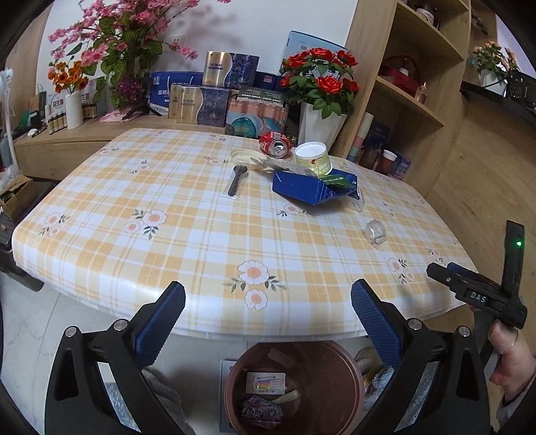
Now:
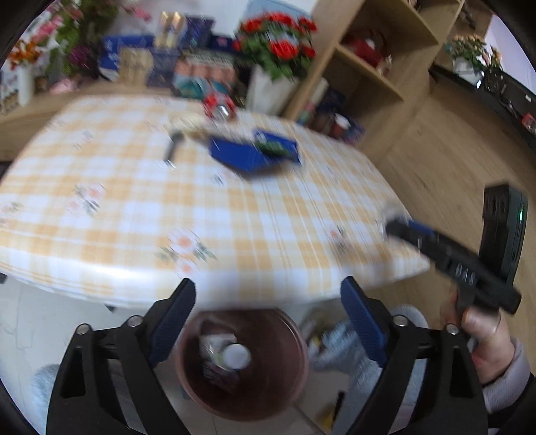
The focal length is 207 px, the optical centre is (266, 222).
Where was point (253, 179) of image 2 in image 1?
[316, 213]
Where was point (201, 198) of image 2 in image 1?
[269, 230]
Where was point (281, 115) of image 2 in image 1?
[330, 153]
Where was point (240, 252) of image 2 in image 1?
[311, 284]
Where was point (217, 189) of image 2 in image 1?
[283, 222]
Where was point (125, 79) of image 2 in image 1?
[176, 115]
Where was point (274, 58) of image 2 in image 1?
[322, 93]
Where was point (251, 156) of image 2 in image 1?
[315, 188]
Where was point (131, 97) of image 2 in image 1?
[186, 131]
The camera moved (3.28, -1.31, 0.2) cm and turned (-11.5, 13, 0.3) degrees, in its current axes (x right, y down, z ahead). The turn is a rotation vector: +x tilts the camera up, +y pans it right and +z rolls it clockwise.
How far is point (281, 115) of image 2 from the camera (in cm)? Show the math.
In image 1: (330, 153)
Lens distortion: too large to triangulate
Depth by eye ≈ 72.7 cm
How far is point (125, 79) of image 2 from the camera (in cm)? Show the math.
In image 1: (176, 115)
Lens distortion: too large to triangulate
Depth by eye ≈ 52.6 cm
